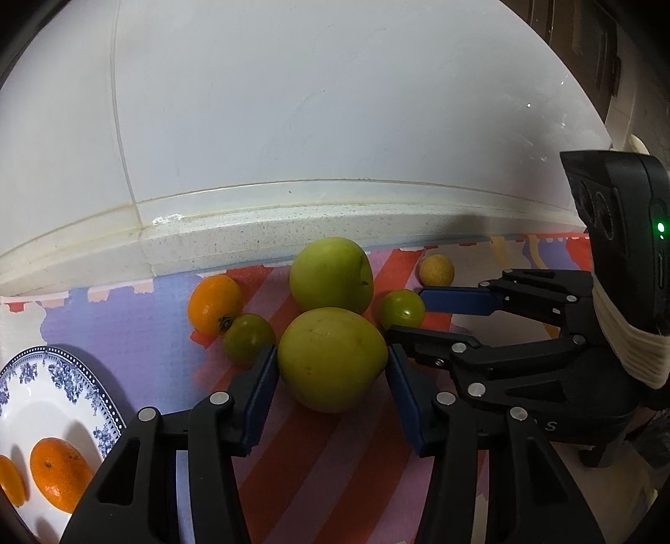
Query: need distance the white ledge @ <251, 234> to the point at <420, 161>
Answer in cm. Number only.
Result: 13.3
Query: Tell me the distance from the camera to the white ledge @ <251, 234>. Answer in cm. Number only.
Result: 15.7
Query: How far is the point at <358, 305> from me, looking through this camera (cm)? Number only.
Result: 13.9
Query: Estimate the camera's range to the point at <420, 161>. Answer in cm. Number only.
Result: 16.9
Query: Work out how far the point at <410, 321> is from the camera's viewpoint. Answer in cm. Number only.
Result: 14.5
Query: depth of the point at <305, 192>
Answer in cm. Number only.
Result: 16.3
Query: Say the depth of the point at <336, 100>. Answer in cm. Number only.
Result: 12.1
